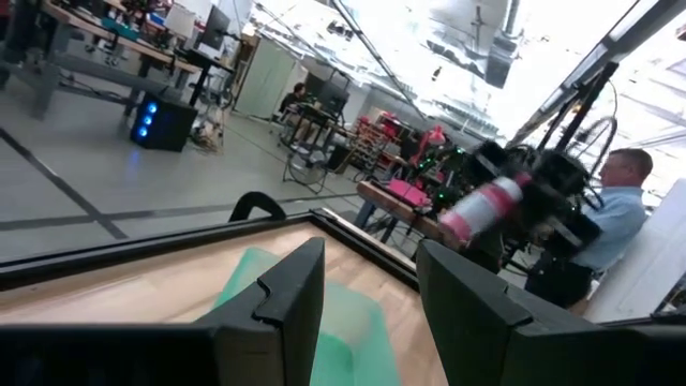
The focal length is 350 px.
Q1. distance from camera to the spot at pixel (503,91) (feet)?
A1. It's roughly 15.1 feet from the lens.

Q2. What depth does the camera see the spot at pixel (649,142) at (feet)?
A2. 12.3 feet.

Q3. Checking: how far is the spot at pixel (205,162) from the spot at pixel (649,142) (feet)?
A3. It's about 15.6 feet.

